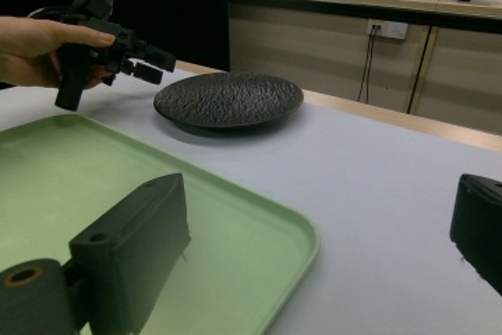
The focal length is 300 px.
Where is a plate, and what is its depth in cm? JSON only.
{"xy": [227, 98], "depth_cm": 45.8}
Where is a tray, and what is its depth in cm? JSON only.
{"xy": [67, 173], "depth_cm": 29.8}
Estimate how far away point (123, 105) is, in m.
0.447
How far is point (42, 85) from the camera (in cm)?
37.2
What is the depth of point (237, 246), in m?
0.233
